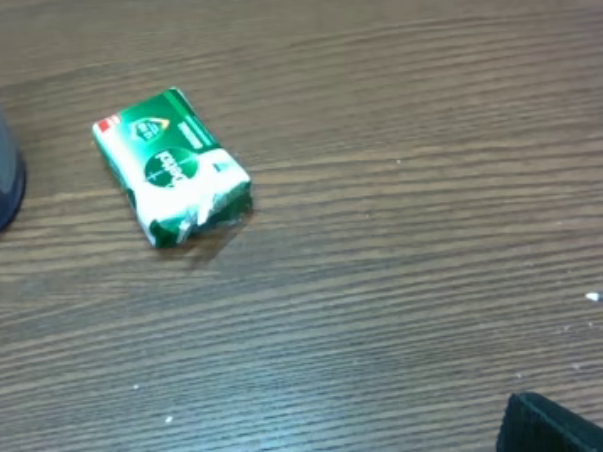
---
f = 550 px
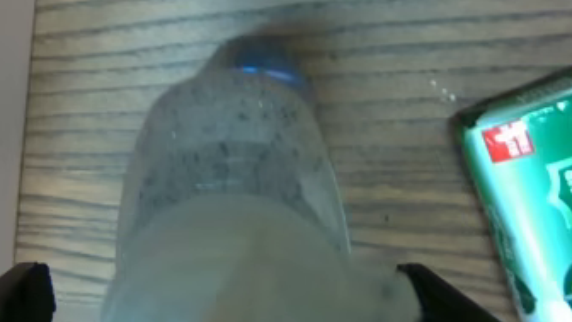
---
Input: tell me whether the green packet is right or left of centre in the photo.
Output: right
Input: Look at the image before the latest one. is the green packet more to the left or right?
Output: left
